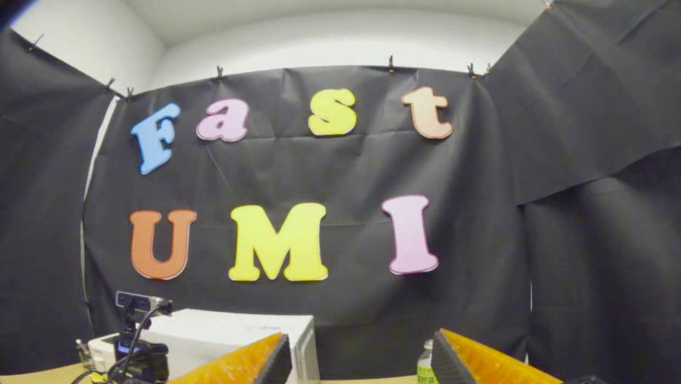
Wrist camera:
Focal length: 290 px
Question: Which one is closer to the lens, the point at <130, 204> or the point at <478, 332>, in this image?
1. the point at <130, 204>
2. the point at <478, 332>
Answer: 2

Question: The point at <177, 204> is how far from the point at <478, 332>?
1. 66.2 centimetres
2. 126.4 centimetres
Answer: 2

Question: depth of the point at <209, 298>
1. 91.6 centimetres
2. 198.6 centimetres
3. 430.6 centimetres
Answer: 1

